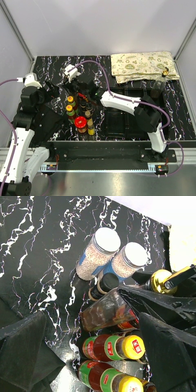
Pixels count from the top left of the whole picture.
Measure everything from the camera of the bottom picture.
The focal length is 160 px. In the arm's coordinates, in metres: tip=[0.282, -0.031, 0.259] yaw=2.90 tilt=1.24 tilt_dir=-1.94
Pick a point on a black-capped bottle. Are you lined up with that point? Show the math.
Black-capped bottle: at (105, 286)
Spot straight below the gripper: (55, 338)
Gap right in the image ≈ 0.079 m
Gap up in the image ≈ 0.102 m
Image right, in the arm's axes = (cos(yaw), sin(yaw)) = (cos(2.90), sin(2.90)) = (-0.971, 0.239)
Image up, in the arm's axes = (-sin(yaw), cos(yaw)) = (-0.239, -0.971)
Move = gap right × image right + gap up × image up = 0.079 × (-0.971, 0.239) + 0.102 × (-0.239, -0.971) = (-0.101, -0.080) m
Goal = tip + move = (0.282, -0.031) + (-0.101, -0.080) = (0.181, -0.111) m
Length of the move = √((-0.101)² + (-0.080)²) = 0.129 m
Lined up (within 0.02 m)? 0.129 ≥ 0.02, so no
